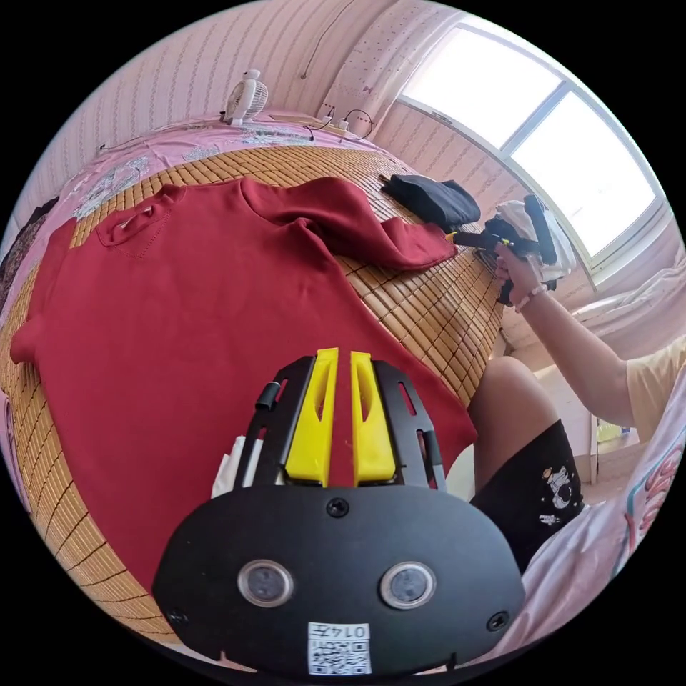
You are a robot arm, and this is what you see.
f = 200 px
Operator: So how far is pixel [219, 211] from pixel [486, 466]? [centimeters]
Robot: 60.0
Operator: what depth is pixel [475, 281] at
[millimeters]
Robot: 433
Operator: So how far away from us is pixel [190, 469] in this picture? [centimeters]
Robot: 12.6
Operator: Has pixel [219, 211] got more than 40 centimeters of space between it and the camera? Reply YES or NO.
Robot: NO.
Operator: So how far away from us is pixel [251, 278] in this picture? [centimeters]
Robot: 21.7
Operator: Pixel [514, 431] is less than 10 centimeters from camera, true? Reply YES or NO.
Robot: NO.
